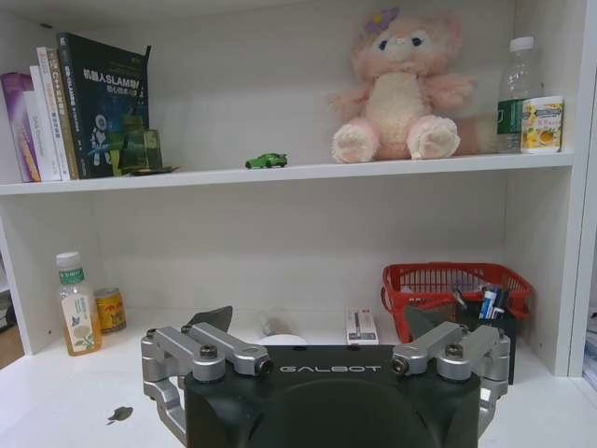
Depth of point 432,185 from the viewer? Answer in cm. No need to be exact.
77 cm.
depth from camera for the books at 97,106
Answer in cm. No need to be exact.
70 cm.
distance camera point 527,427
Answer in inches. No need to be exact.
18 in.
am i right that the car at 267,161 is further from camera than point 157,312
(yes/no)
No.
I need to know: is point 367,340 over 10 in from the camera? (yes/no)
Yes.
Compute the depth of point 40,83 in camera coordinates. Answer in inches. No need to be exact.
26 in.
